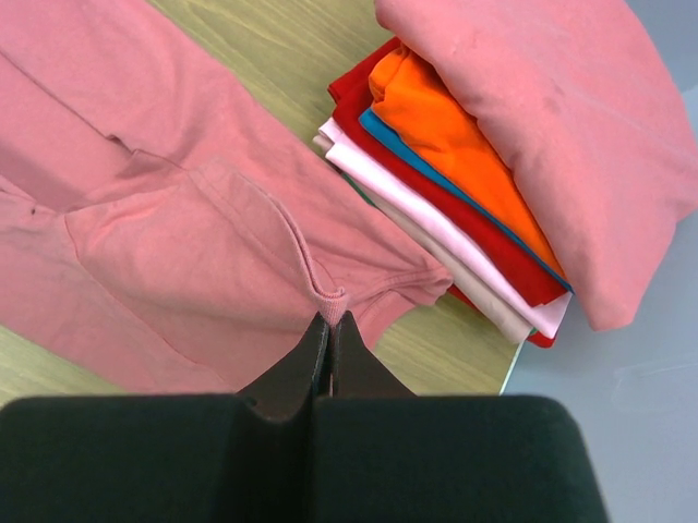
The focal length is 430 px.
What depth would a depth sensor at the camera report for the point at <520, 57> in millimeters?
260 mm
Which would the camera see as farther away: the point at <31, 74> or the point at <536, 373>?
The point at <536, 373>
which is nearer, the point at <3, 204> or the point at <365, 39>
The point at <3, 204>
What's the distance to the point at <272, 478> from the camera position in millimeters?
52 mm
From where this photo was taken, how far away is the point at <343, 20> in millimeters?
416 mm
